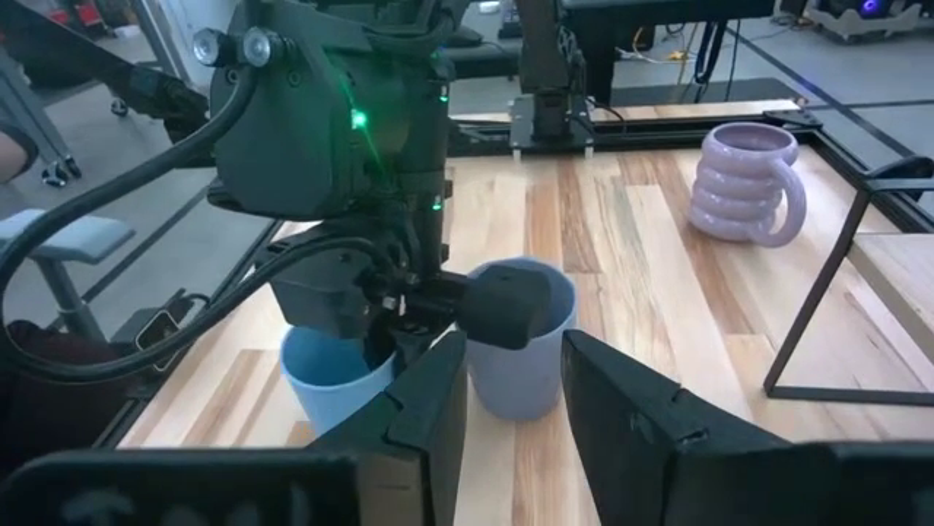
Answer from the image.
Increasing the gripper's distance from the lilac mug at pixel x=747, y=174 requires a lateral move to the left.
With the camera unmoved, the horizontal direction the light blue mug at pixel x=323, y=360 must move in to be centred is right.
Vertical direction in the photo, the lilac mug at pixel x=747, y=174 to the light blue mug at pixel x=323, y=360: down.
